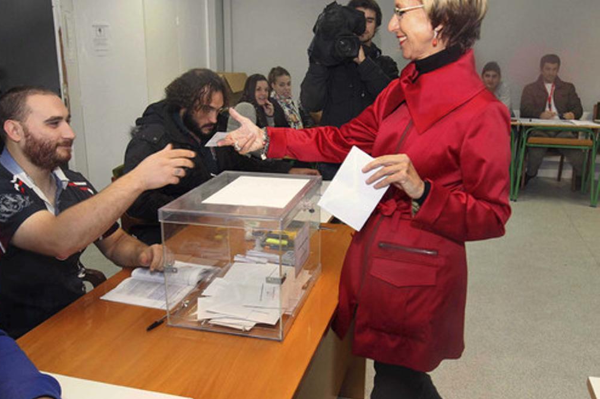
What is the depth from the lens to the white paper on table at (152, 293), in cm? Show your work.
Edges: (99, 298), (192, 287)
Physical size across the view ≈ 27.6 cm
Apparent size = √((192 − 99)² + (298 − 287)²) = 94 px
Focal length ≈ 540 px
Distance = focal length × physical size / apparent size = 540 × 27.6 / 94 = 158.6 cm
